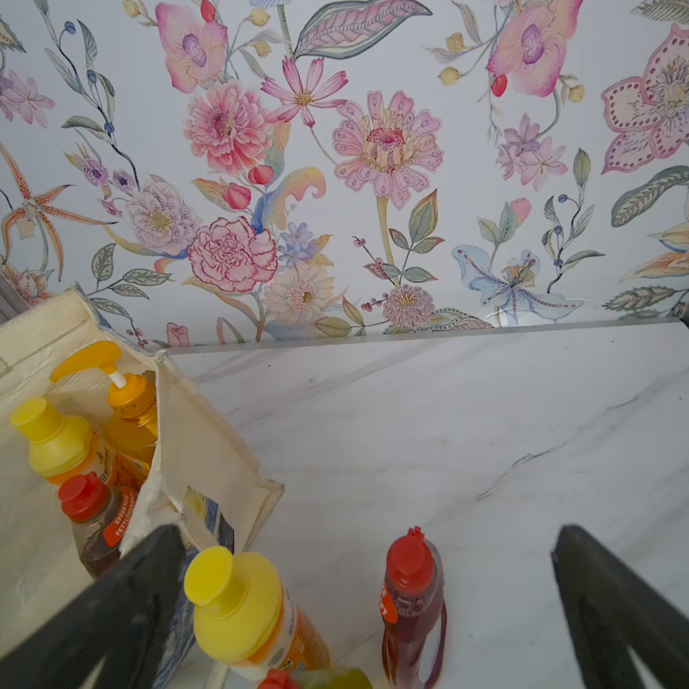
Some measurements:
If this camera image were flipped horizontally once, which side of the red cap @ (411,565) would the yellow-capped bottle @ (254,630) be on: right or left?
right
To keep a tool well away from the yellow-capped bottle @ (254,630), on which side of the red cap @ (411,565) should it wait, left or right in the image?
right
